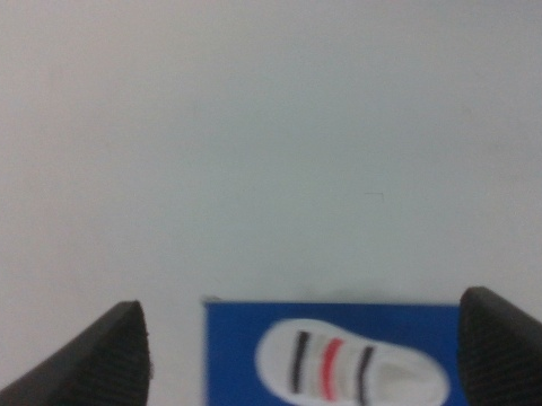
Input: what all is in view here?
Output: a pale plain surface, a blue rectangle with a striped white shoe-like shape on it, and the dark gripper fingers.
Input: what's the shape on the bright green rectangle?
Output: the rectangle is actually blue, and the shape on it is white, rounded and striped, kind of like a shoe.
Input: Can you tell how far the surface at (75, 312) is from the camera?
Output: 36.6 cm
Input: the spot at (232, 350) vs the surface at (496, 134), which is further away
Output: The surface at (496, 134)
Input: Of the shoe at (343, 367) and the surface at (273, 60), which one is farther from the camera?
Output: The surface at (273, 60)
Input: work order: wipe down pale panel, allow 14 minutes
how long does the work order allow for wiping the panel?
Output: 14 minutes
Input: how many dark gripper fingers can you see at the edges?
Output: two of them
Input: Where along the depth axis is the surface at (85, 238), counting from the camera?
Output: 37.9 cm
